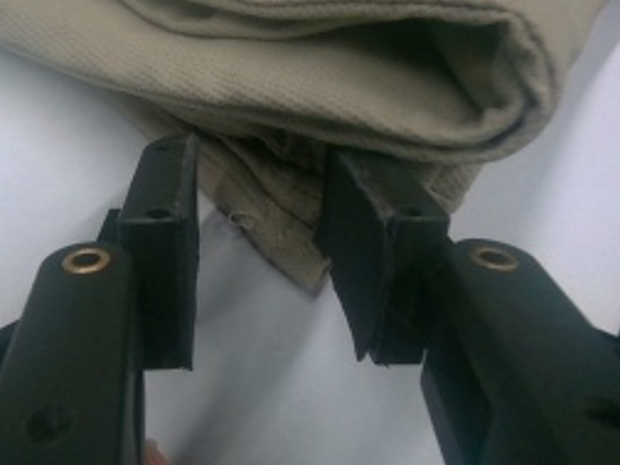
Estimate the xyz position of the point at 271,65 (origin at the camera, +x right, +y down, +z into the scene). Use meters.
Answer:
(-0.007, -0.029, 0.092)

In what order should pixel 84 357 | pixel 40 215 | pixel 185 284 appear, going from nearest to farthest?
1. pixel 84 357
2. pixel 185 284
3. pixel 40 215

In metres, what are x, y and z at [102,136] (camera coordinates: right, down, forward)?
(-0.043, -0.020, 0.106)

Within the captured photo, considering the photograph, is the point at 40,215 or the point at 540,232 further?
the point at 540,232

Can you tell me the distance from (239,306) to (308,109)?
0.041 metres

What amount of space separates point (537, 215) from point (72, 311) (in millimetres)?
111

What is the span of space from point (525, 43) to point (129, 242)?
6.5cm

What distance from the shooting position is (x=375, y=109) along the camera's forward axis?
0.293 ft

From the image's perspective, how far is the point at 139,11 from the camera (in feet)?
0.325

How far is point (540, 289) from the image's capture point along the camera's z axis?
7.1cm

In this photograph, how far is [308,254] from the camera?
4.14 inches

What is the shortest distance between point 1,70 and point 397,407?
11.0 cm

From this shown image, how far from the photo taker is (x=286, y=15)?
9.0 cm

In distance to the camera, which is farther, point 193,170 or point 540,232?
point 540,232

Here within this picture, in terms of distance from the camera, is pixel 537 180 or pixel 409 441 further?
pixel 537 180

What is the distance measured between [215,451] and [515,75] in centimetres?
7.9

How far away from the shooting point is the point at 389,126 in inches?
3.48

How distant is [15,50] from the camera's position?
3.93 inches

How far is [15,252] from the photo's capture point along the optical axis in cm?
9.8

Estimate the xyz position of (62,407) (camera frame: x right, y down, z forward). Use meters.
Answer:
(-0.023, 0.016, 0.047)

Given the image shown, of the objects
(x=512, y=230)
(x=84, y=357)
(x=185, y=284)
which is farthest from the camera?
(x=512, y=230)

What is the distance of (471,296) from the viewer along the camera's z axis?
6.8 cm

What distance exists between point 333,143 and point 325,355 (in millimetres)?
41
